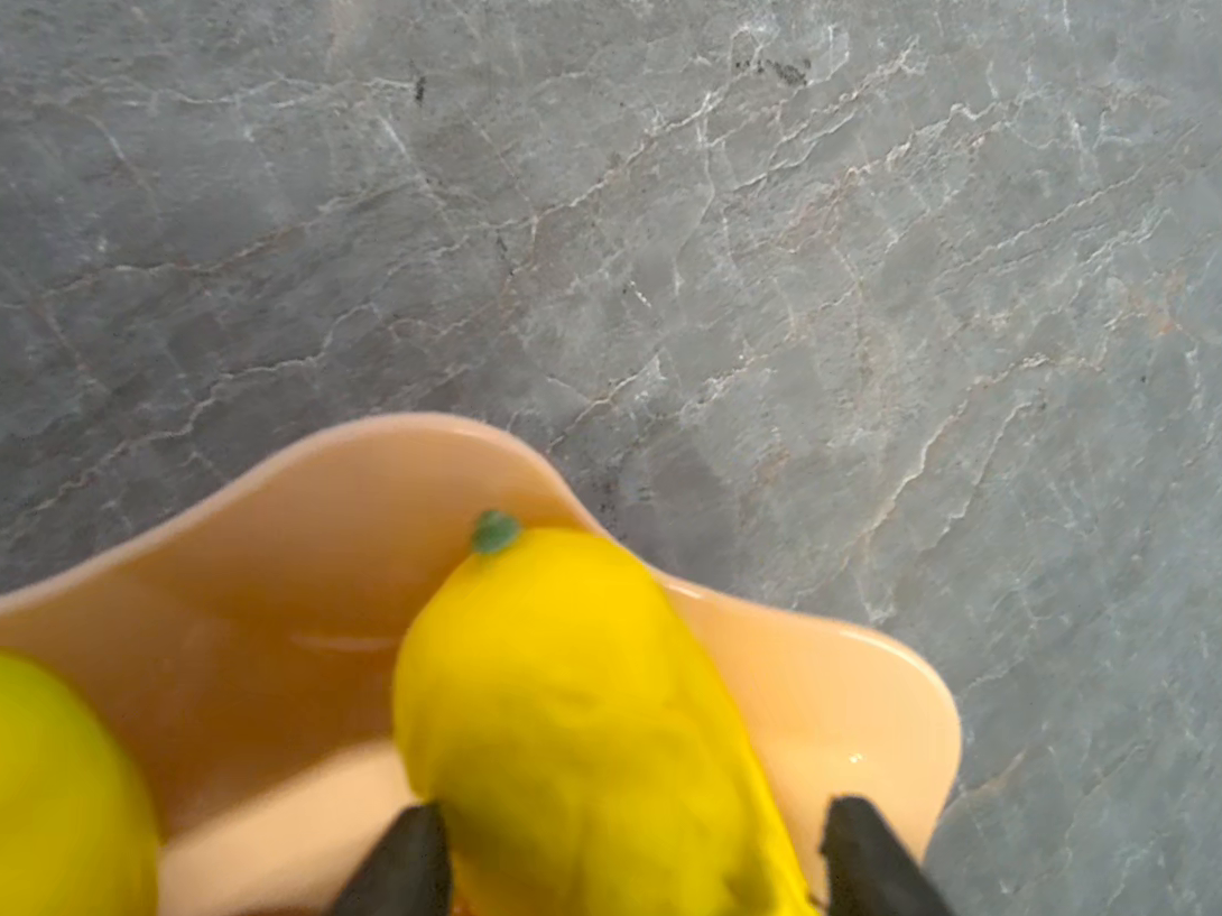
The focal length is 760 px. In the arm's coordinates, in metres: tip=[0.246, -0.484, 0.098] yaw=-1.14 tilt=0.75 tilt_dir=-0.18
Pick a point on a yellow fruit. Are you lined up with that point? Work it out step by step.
Yellow fruit: at (613, 807)
Going straight down, the gripper lands at: (611, 857)
Offset right in the picture ~ -0.003 m
Offset up in the picture ~ 0.008 m
Picture right, in the arm's axes = (cos(yaw), sin(yaw)) = (cos(-1.14), sin(-1.14)) = (0.418, -0.909)
Picture up, in the arm's axes = (-sin(yaw), cos(yaw)) = (0.909, 0.418)
Move = offset right * picture right + offset up * picture up = -0.003 * (0.418, -0.909) + 0.008 * (0.909, 0.418) = (0.006, 0.006) m
Goal = tip + move = (0.246, -0.484) + (0.006, 0.006) = (0.252, -0.478) m
Distance to move = sqrt(0.006**2 + 0.006**2) = 0.008 m
Lined up (within 0.02 m)? 0.008 < 0.02, so yes
